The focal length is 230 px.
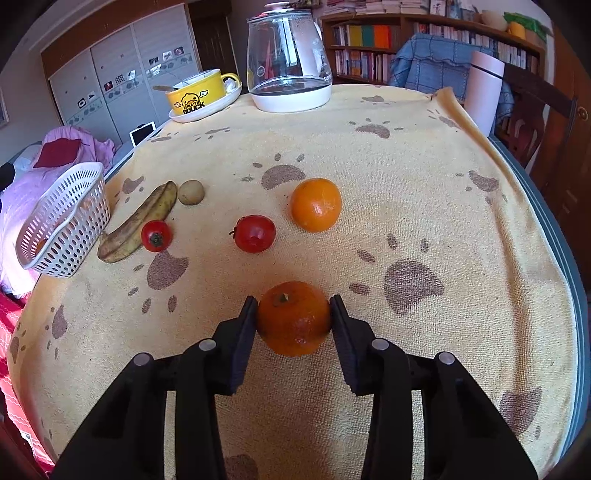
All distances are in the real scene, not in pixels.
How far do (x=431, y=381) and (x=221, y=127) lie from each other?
41.0 cm

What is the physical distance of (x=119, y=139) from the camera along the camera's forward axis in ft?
8.112

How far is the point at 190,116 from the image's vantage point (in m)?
0.379

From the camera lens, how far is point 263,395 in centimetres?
10.5

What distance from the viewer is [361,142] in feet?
0.800

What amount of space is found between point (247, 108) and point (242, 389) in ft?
1.456

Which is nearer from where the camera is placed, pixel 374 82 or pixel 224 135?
pixel 224 135

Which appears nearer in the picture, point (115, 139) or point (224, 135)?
point (224, 135)

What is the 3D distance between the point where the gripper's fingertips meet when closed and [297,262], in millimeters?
38

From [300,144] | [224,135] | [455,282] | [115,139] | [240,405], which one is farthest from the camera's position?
[115,139]

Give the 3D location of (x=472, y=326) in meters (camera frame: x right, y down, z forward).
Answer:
(0.118, 0.055, 0.108)

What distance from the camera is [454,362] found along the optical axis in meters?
0.056

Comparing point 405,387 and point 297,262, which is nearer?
point 405,387

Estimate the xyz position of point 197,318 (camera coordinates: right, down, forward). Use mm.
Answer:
(-65, 51, 140)

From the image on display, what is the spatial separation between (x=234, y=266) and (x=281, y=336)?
8.4cm

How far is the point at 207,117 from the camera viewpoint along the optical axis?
396mm

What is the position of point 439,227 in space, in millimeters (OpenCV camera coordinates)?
(122, -14, 161)

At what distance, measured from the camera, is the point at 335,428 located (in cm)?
8.8

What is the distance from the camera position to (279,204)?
198 mm

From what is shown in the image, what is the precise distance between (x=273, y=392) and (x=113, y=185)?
1.230ft

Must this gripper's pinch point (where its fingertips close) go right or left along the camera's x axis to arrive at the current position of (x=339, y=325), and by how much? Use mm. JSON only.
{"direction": "right", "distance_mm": 18}

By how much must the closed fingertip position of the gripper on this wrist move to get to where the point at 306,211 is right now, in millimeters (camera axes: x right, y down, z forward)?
(8, -59, 25)

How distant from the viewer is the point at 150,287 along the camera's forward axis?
0.160 m

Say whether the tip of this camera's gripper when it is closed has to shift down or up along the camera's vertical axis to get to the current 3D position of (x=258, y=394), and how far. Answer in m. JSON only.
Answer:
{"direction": "down", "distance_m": 0.048}

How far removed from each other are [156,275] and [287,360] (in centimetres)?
12.8

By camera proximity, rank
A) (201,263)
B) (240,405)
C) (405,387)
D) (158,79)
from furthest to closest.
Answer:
(158,79)
(201,263)
(240,405)
(405,387)

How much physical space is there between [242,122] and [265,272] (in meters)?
0.290
